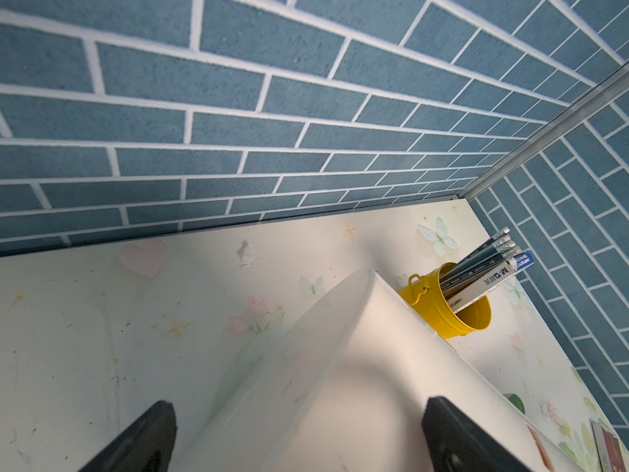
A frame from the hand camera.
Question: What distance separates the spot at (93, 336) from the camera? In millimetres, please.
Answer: 254 millimetres

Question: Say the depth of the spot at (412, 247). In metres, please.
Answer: 0.559 metres

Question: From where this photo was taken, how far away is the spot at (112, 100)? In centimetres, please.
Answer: 19.6 centimetres

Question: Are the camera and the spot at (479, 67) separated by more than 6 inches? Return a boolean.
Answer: true

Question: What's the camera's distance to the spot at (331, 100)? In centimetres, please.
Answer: 29.2 centimetres

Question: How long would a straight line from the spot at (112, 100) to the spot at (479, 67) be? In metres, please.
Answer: 0.402 metres

